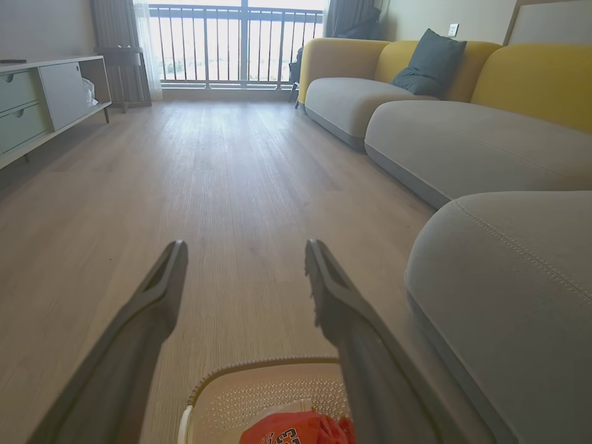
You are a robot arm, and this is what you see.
Could you work out the distance between pixel (105,32) and the seat near (541,278) (feet)? Roughly is fine. 11
Could you work out the distance between pixel (530,50) and pixel (427,258) (feet)? Roughly is fine. 4
Could you work out the distance between pixel (387,64) and pixel (128,81) (feet)? Roughly is fine. 7
Could you work out the distance between pixel (327,419) and pixel (306,86) (feet)? Roughly is fine. 8
What's the camera's distance to pixel (387,64) (feet)? Roughly is fine. 8
